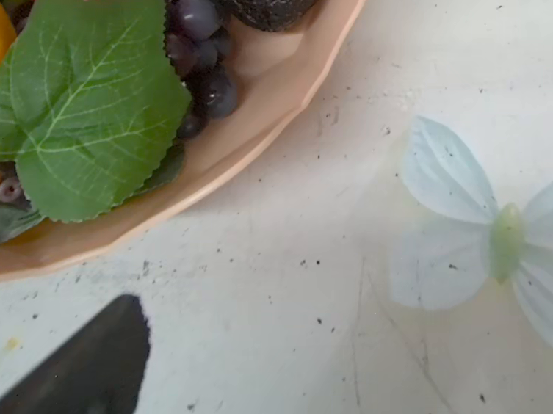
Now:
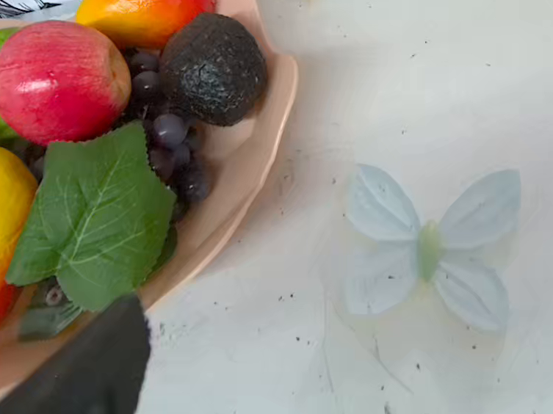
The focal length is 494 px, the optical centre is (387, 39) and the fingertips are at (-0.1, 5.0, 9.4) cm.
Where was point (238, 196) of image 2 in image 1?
[268, 118]
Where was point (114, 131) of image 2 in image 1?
out of view
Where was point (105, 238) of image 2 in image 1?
[89, 128]
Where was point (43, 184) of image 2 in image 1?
[21, 38]
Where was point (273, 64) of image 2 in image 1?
out of view
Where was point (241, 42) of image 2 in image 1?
out of view
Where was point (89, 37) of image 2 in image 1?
out of view
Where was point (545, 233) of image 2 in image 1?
out of view
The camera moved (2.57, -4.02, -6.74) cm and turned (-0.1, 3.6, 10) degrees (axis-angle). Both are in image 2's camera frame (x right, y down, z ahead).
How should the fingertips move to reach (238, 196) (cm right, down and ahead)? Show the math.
Same point in image 1: (268, 118)
Lens distortion: small, but non-square pixels can throw off triangulation
Depth by eye ≈ 25.6 cm
Right of the camera ≈ -7.7 cm
Down from the camera ≈ 7.5 cm
Offset = (right, down, depth) - fingertips = (-7.7, 7.5, 25.6) - (-0.1, 5.0, 9.4) = (-7.6, 2.5, 16.2) cm
Would closing now pinch that exact spot? no
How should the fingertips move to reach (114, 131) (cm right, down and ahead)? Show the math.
Same point in image 1: out of view, so can't triangulate
Depth by eye ≈ 24.7 cm
Right of the camera ≈ -13.7 cm
Down from the camera ≈ 4.2 cm
Offset = (right, down, depth) - fingertips = (-13.7, 4.2, 24.7) - (-0.1, 5.0, 9.4) = (-13.6, -0.8, 15.3) cm
Would closing now pinch that exact spot? no
